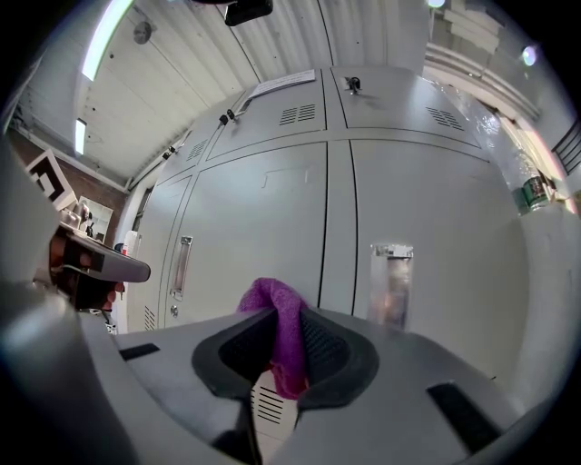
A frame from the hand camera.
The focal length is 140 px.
In camera coordinates, the point at (319, 154) has a depth of 16 cm.
Weighing the point at (290, 167) against the point at (290, 235) for camera distance, the nearer is the point at (290, 235).
The point at (270, 232) appears at a camera distance of 15 cm.
